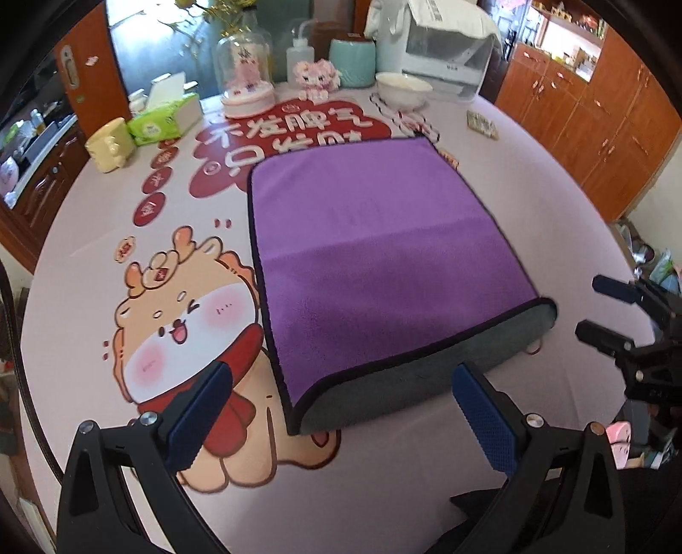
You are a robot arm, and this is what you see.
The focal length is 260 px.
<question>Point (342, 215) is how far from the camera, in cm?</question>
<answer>~27.4 cm</answer>
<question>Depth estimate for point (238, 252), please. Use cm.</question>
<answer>~25.1 cm</answer>
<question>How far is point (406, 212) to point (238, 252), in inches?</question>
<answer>~7.4 in</answer>
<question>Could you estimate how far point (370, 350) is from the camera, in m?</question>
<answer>~0.208 m</answer>
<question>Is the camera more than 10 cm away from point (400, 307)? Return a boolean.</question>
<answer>true</answer>
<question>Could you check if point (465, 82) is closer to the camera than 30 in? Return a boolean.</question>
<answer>true</answer>
